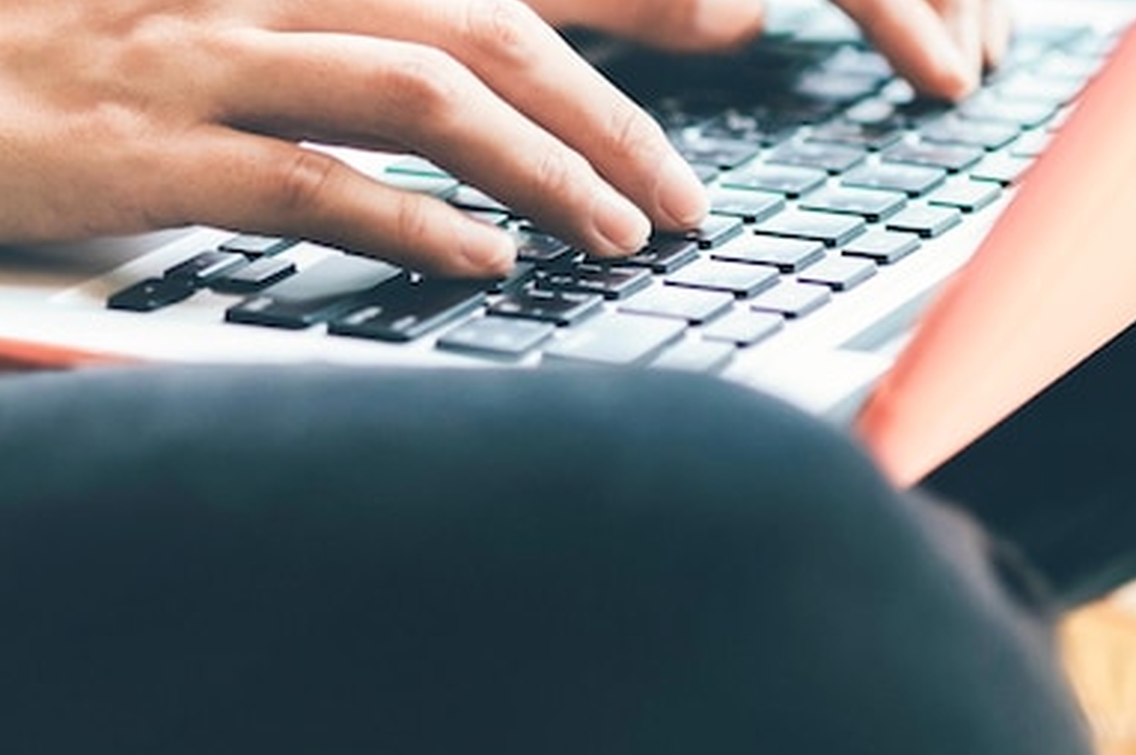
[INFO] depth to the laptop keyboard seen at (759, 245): 66.9 cm
